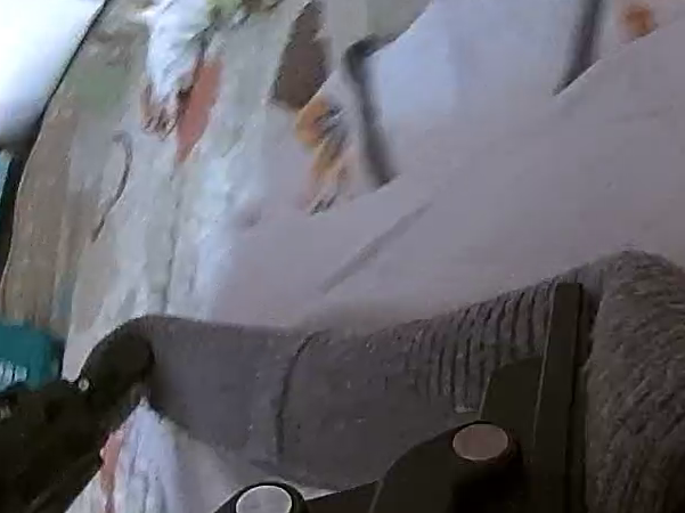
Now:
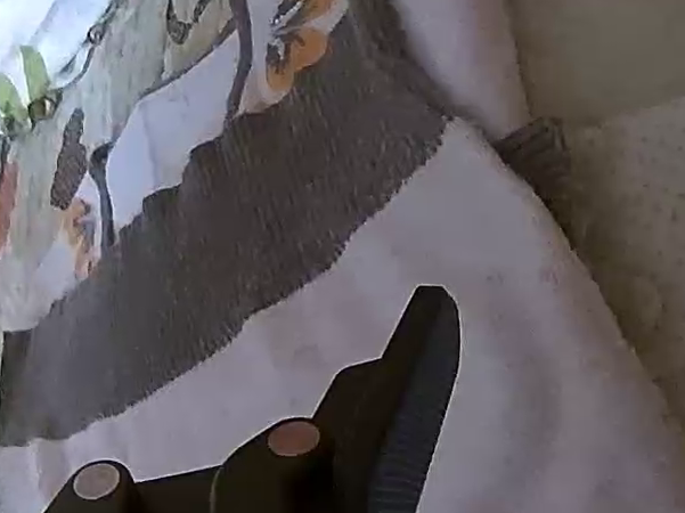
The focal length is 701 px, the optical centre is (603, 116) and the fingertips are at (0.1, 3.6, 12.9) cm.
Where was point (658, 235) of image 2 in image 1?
out of view
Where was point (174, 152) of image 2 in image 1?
[494, 51]
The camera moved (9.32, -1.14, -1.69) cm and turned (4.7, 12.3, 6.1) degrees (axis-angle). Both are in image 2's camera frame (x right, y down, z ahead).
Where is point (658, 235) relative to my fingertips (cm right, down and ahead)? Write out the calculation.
In image 1: out of view, so can't triangulate
Depth ≈ 17.1 cm
Right of the camera = (x - centre x) * depth / focal length = (658 - 603) * 17.1 / 701 = 1.3 cm
Down from the camera = (y - centre y) * depth / focal length = (235 - 116) * 17.1 / 701 = 2.9 cm
Offset = (right, down, depth) - fingertips = (1.3, 2.9, 17.1) - (0.1, 3.6, 12.9) = (1.2, -0.7, 4.2) cm
Would closing now pinch that exact spot? no
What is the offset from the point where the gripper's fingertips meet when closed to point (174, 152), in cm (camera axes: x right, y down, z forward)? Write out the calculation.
In image 1: (494, 51)
Lens distortion: too large to triangulate
Depth ≈ 27.5 cm
Right of the camera ≈ -19.4 cm
Down from the camera ≈ 1.6 cm
Offset = (right, down, depth) - fingertips = (-19.4, 1.6, 27.5) - (0.1, 3.6, 12.9) = (-19.5, -2.0, 14.6) cm
Would closing now pinch that exact spot? no
